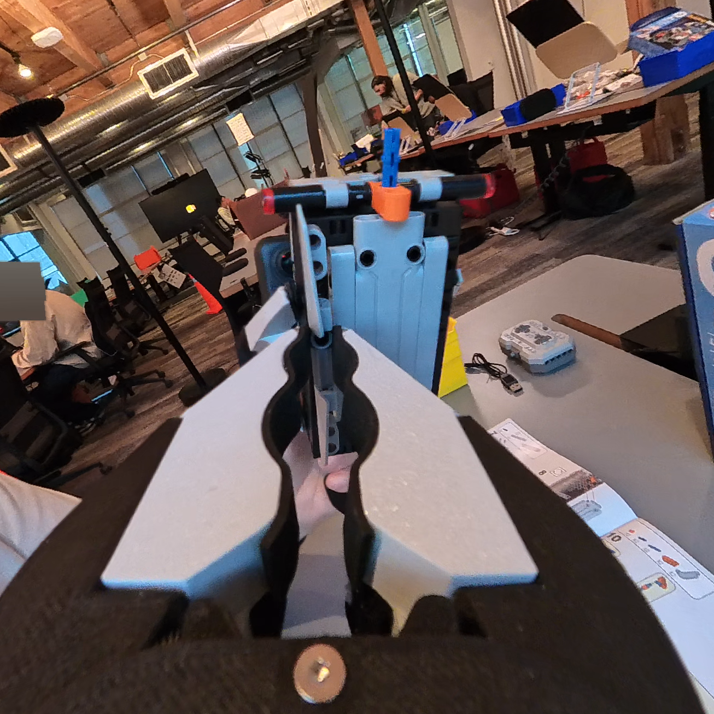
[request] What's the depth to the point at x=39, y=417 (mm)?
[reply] That's 2346 mm.
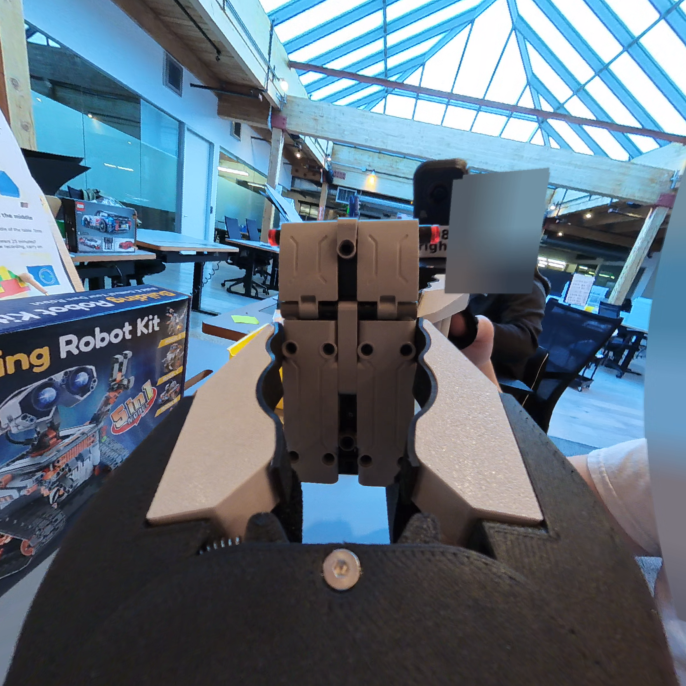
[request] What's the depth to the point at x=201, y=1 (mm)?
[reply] That's 3622 mm.
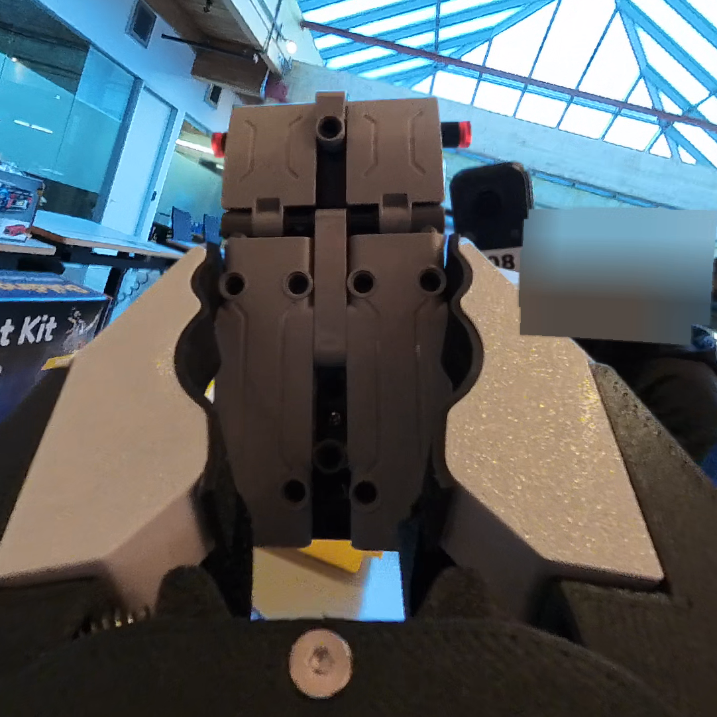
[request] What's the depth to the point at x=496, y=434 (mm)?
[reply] That's 81 mm.
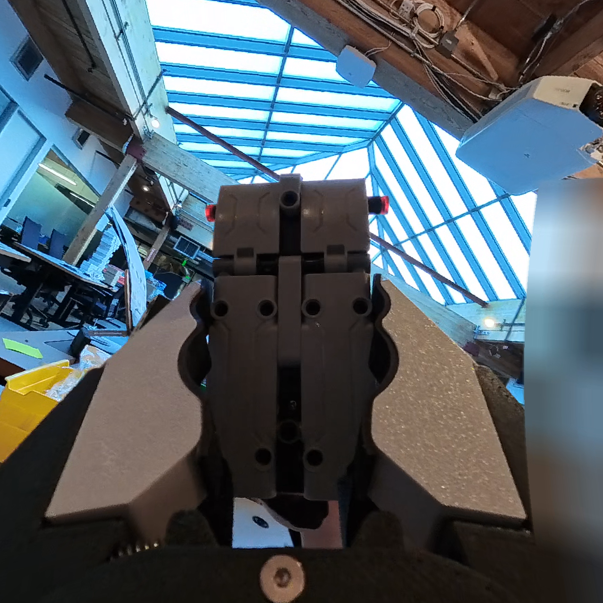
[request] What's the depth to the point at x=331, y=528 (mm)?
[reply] That's 213 mm.
